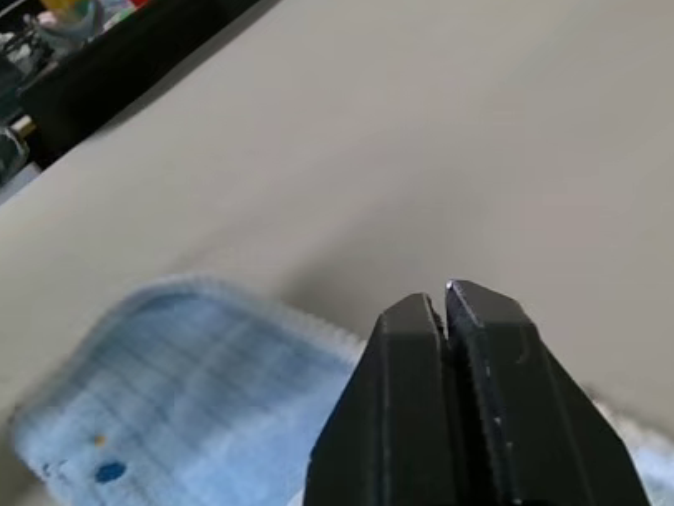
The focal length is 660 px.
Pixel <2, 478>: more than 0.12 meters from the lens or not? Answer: yes
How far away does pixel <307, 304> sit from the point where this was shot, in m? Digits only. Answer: 0.265
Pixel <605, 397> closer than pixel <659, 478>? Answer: no
